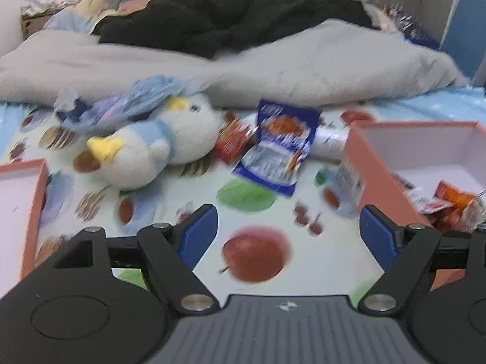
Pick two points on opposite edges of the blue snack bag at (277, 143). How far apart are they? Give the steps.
Physical span: about 15.5 cm
Edge pixels: (262, 185), (292, 105)
Apparent span = sqrt((292 - 262)^2 + (185 - 105)^2) = 85 px
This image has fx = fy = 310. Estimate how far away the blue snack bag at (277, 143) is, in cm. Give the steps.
Depth = focal length * physical span / apparent span = 310 * 15.5 / 85 = 56.5 cm
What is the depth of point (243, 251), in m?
0.41
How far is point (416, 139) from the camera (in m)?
0.59
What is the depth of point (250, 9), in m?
0.94
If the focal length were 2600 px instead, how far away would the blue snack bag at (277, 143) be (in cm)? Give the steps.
Depth = focal length * physical span / apparent span = 2600 * 15.5 / 85 = 474.1 cm
